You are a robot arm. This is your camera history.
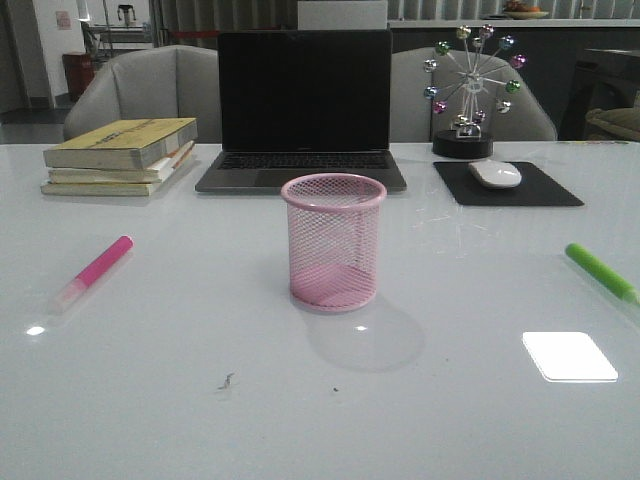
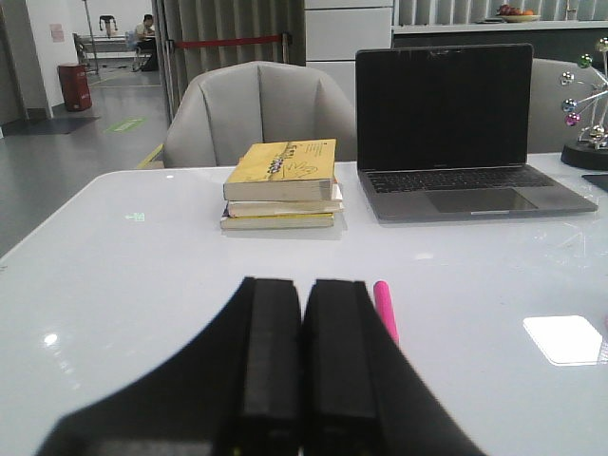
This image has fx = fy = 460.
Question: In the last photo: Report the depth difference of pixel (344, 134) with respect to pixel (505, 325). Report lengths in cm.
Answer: 67.8 centimetres.

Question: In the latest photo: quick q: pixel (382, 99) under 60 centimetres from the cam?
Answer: No.

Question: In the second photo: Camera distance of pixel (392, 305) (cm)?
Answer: 45.4 centimetres.

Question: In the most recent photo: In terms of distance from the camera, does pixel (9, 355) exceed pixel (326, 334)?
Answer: Yes.

